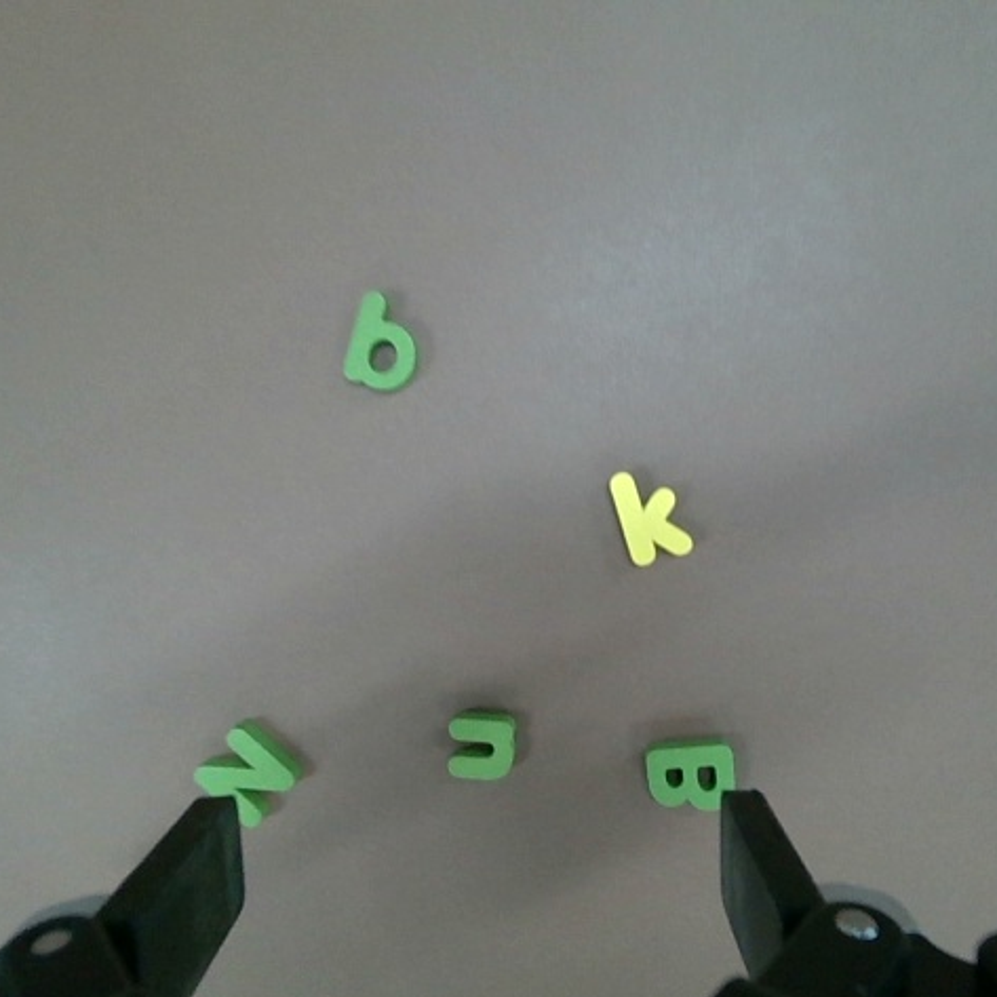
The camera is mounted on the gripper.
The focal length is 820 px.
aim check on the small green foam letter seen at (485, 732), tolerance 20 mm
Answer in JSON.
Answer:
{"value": false}
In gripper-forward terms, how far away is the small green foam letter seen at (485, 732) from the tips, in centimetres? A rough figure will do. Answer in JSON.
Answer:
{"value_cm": 13}
